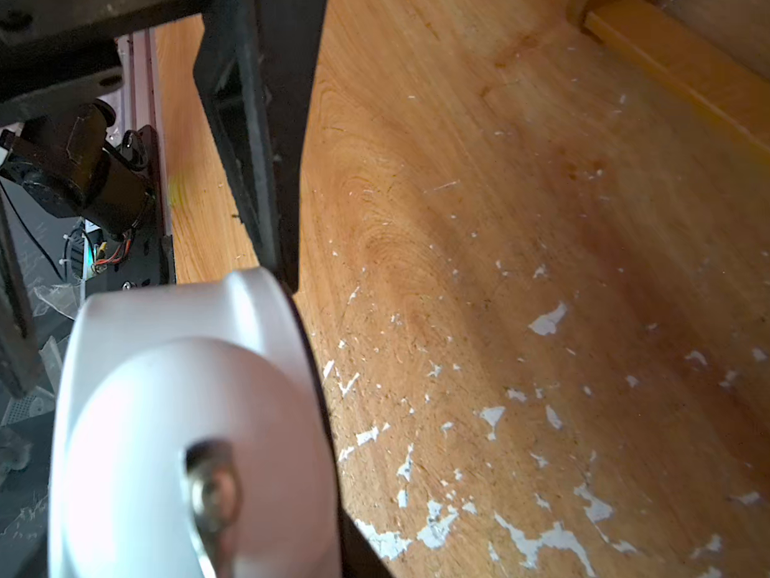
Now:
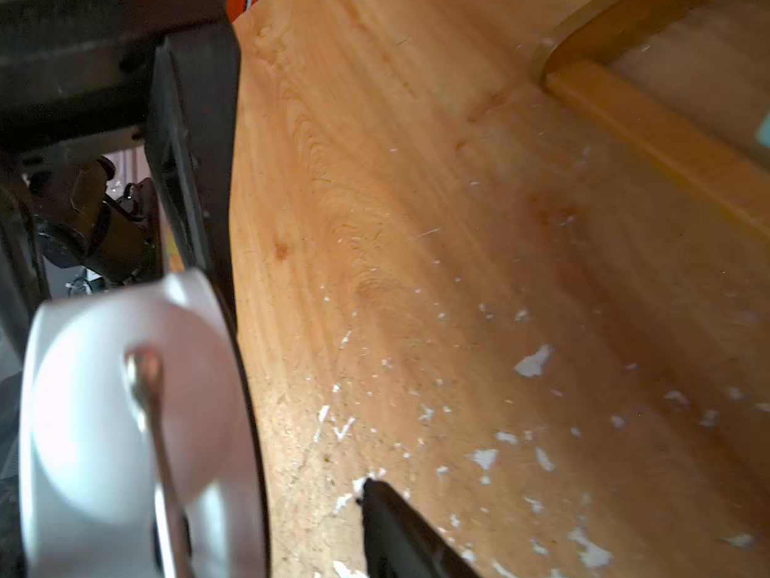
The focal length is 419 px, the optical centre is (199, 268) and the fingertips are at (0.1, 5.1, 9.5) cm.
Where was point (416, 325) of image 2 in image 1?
[428, 281]
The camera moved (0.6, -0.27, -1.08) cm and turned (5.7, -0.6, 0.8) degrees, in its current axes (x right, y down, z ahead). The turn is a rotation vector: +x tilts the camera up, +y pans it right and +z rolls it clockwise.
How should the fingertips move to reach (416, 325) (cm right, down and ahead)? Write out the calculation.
Same point in image 1: (428, 281)
Lens distortion: small
With the camera's turn undone = (428, 281) rotated by (-5.7, 0.6, -0.8) degrees = (436, 320)
Disparity in x = 436 - 416 = 20 px
Pixels from centre = 436 - 199 = 237 px
Depth = (focal length * move right - pixels from centre * move ahead) / disparity = (419 * 0.6 - 237 * (-1.08)) / 20 = (251.4 - (-255.96)) / 20 = 507.36 / 20 = 25.4 cm
Right of the camera ~ 13.2 cm
Down from the camera ~ 3.2 cm
From the fingertips = (right, down, depth) - fingertips = (13.2, 3.2, 25.4) - (0.1, 5.1, 9.5) = (13.1, -1.9, 15.9) cm
Would closing now pinch that exact spot? no
